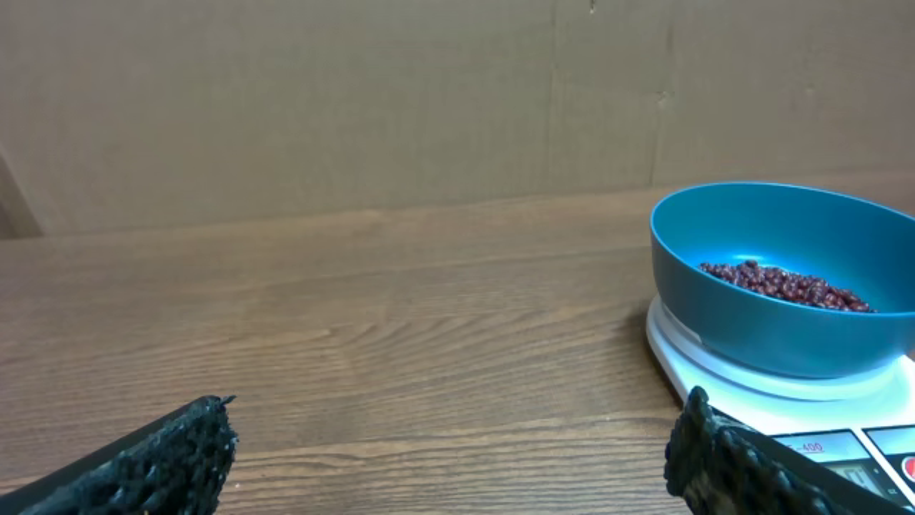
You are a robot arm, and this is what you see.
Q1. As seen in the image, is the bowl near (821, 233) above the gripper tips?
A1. Yes.

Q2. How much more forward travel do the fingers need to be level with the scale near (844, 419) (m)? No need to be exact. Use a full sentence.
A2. For the fingertips to be even with the scale near (844, 419), the arm must advance 0.13 m.

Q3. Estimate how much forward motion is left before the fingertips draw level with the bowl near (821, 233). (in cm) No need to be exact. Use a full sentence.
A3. The forward offset of the bowl near (821, 233) from the gripper's fingertips along the gripper's pointing direction is 24 cm.

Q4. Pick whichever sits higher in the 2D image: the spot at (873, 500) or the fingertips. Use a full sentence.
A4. In the 2D image, the fingertips appear higher than the spot at (873, 500).

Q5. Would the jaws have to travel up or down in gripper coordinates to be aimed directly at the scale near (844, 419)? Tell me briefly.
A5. Go down.

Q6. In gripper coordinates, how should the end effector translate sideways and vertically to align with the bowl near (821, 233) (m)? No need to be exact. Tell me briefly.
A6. Go 0.27 m right and 0.06 m down.

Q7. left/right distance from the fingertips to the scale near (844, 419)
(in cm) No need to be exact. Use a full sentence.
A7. Seen from the wrist camera, the scale near (844, 419) is offset from the fingertips by 22 cm right.

